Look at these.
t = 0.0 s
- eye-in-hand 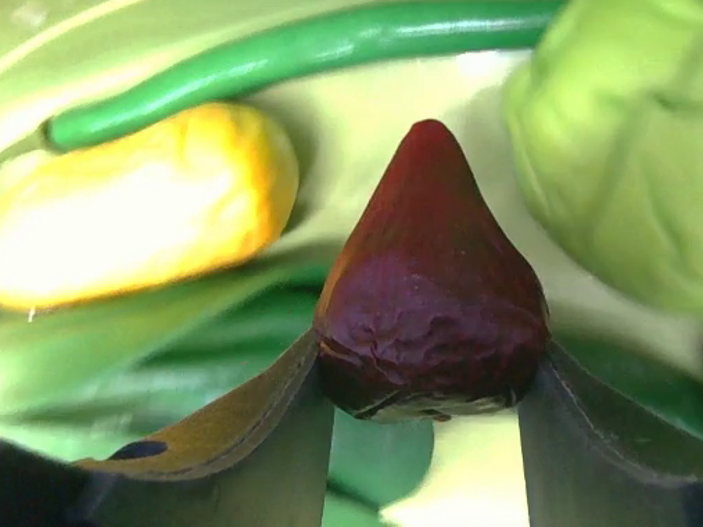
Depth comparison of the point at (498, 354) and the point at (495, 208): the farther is the point at (495, 208).
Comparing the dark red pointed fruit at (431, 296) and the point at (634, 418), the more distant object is the dark red pointed fruit at (431, 296).
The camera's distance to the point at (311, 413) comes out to 11.5 cm.
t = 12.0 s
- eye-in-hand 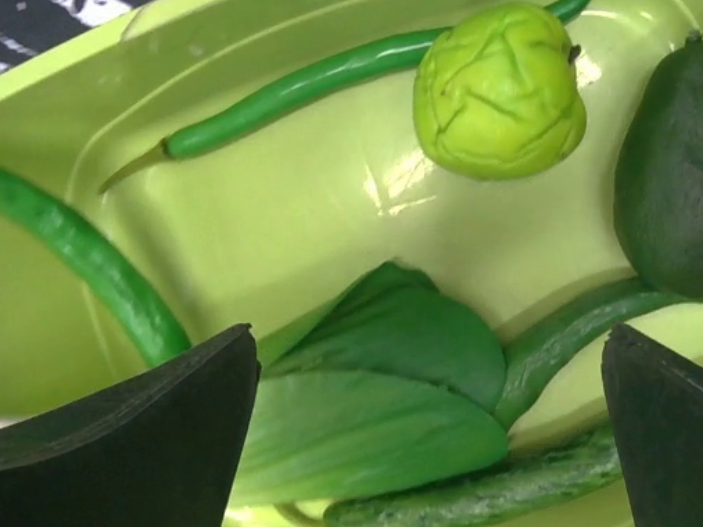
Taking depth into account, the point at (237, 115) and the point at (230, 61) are 2.8 cm apart.
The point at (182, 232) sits 32.2 cm from the camera.
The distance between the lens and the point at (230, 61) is 26.8 cm.
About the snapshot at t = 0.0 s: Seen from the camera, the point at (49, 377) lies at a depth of 16.4 cm.
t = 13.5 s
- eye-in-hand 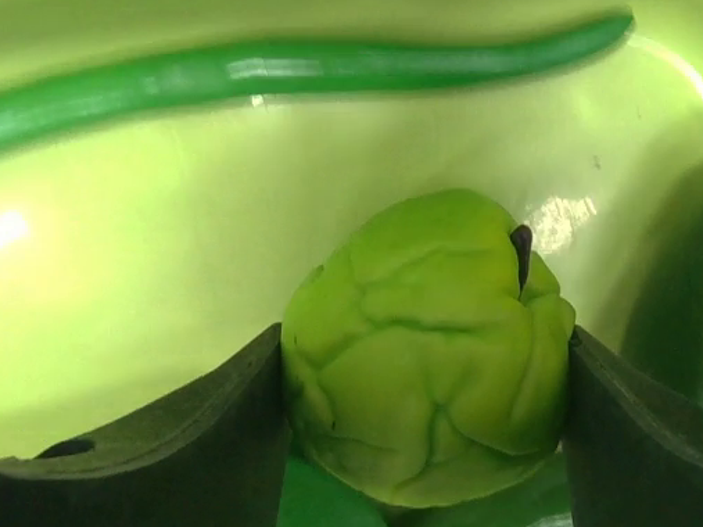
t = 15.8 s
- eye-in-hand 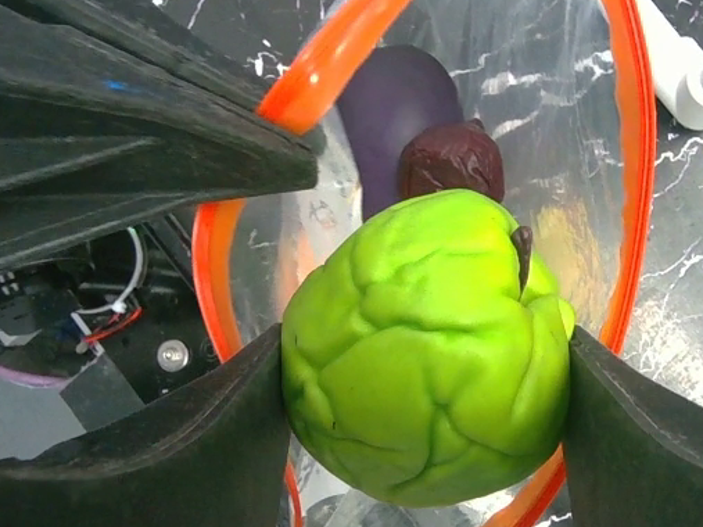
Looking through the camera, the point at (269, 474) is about 12.0 cm away.
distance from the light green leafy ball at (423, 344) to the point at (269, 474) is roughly 4.1 cm
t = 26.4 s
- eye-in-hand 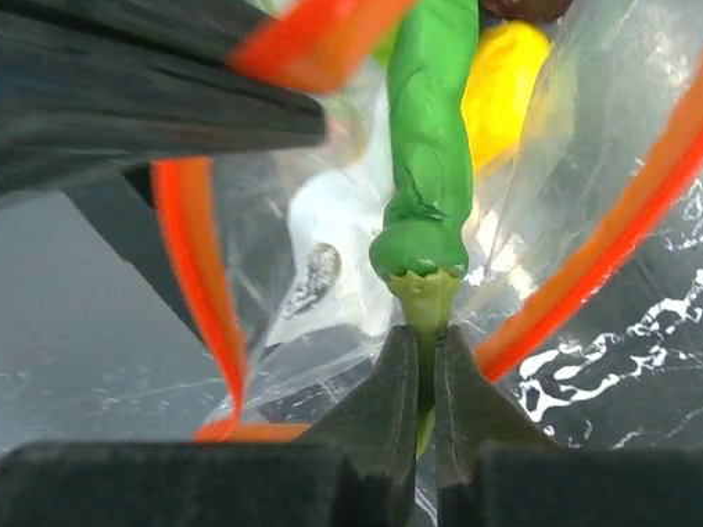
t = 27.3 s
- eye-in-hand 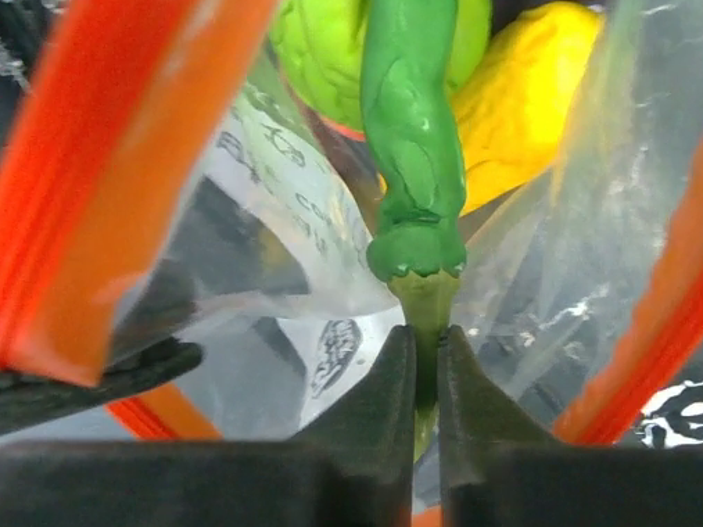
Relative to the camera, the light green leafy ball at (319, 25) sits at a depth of 17.2 cm.
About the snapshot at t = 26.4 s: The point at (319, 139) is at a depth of 9.3 cm.
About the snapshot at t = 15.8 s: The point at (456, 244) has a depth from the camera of 11.4 cm.
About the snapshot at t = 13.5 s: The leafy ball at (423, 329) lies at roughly 10.7 cm from the camera.
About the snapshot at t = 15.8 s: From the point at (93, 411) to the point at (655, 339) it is 35.3 cm.
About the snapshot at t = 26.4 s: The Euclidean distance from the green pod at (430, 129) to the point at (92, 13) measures 8.5 cm.
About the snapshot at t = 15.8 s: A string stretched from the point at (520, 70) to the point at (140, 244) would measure 25.9 cm.
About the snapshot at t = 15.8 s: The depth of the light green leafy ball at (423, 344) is 10.7 cm.
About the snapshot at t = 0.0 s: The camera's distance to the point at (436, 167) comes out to 12.4 cm.
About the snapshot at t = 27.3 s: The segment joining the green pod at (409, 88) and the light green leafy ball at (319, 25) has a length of 5.3 cm.
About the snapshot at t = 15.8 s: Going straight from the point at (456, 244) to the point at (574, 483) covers 5.6 cm.
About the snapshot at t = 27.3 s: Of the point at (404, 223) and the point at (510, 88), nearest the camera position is the point at (404, 223).
